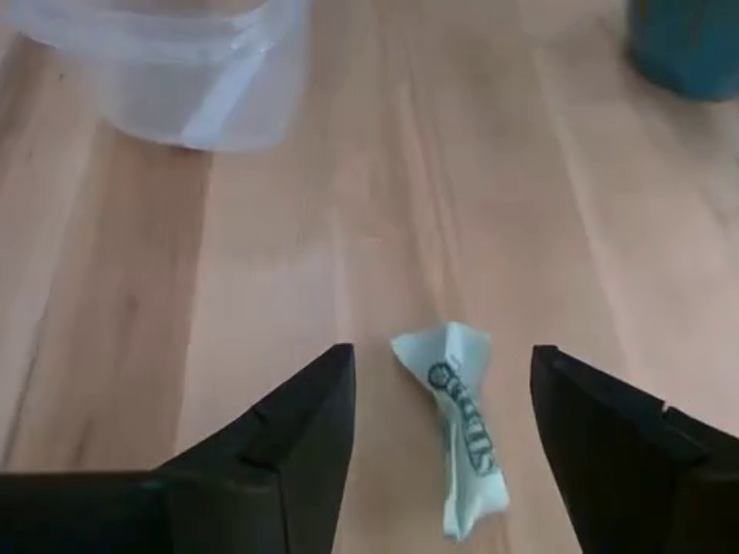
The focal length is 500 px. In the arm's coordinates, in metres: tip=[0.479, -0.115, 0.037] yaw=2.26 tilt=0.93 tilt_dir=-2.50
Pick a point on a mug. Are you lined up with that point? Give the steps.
Mug: at (713, 46)
Spot straight below the gripper: (430, 418)
Error right in the image ≈ 0.108 m
Error up in the image ≈ 0.133 m
Image right, in the arm's axes = (cos(yaw), sin(yaw)) = (cos(2.26), sin(2.26)) = (-0.636, 0.772)
Image up, in the arm's axes = (-sin(yaw), cos(yaw)) = (-0.772, -0.636)
Move = error right × image right + error up × image up = 0.108 × (-0.636, 0.772) + 0.133 × (-0.772, -0.636) = (-0.171, -0.001) m
Goal = tip + move = (0.479, -0.115) + (-0.171, -0.001) = (0.308, -0.116) m
Distance to move = √((-0.171)² + (-0.001)²) = 0.171 m
Lined up (within 0.02 m)? 0.171 ≥ 0.02, so no
